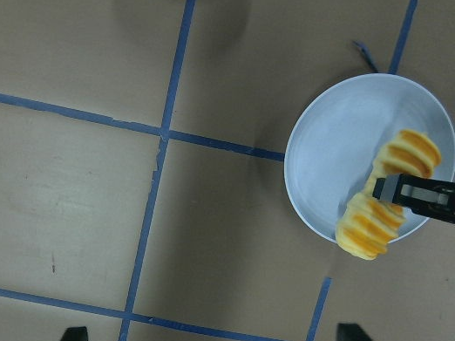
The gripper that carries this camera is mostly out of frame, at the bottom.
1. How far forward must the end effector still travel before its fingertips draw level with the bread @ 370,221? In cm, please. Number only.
28.2
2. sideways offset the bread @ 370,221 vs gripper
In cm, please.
right: 19.5
